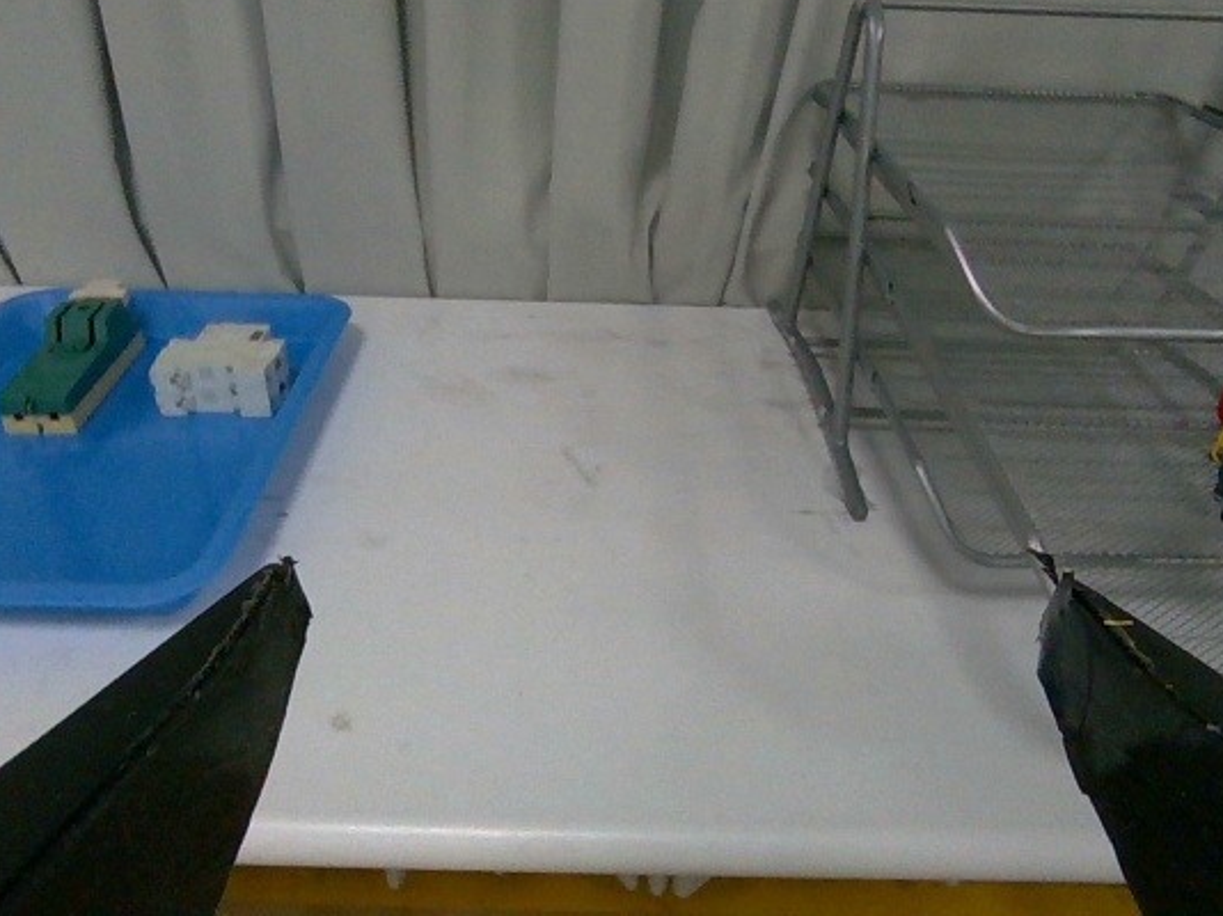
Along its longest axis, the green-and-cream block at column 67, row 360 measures 11.4 centimetres.
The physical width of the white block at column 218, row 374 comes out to 8.4 centimetres.
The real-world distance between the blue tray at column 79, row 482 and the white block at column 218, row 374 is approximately 10.0 centimetres.
